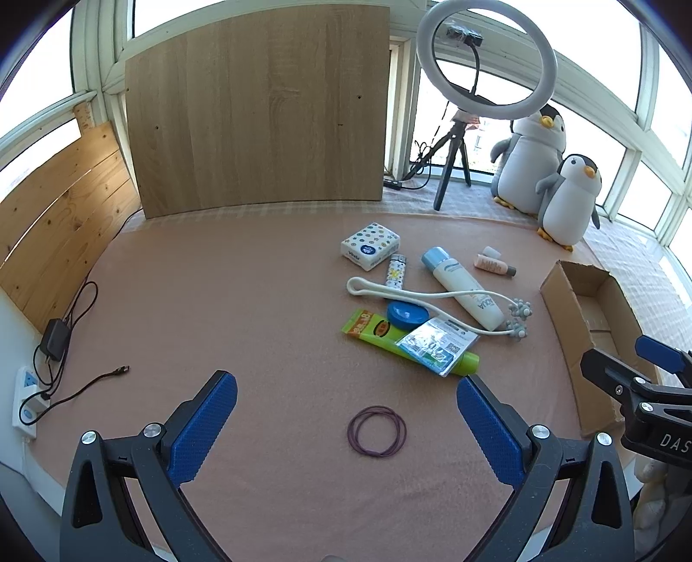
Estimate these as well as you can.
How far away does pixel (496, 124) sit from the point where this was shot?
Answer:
Roughly 19.7 in.
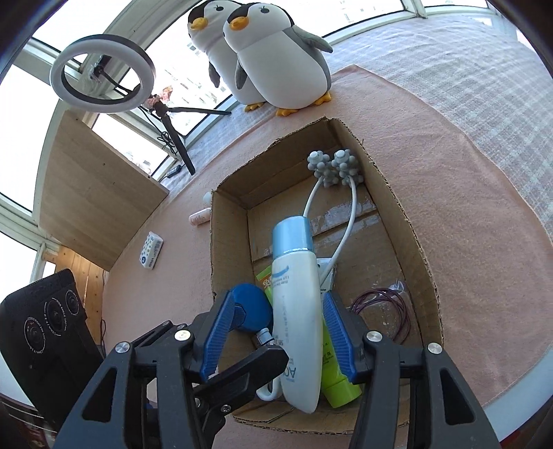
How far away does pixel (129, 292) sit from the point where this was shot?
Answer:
Roughly 19.1 in.
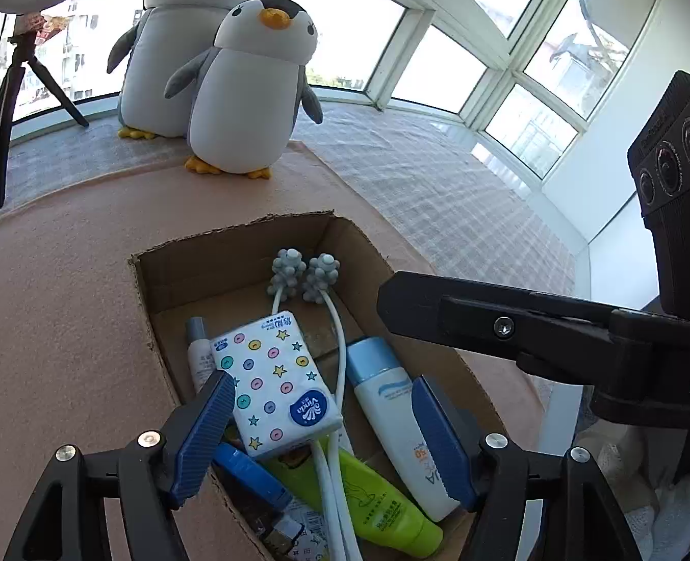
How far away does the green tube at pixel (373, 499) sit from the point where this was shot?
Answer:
Roughly 6.3 in.
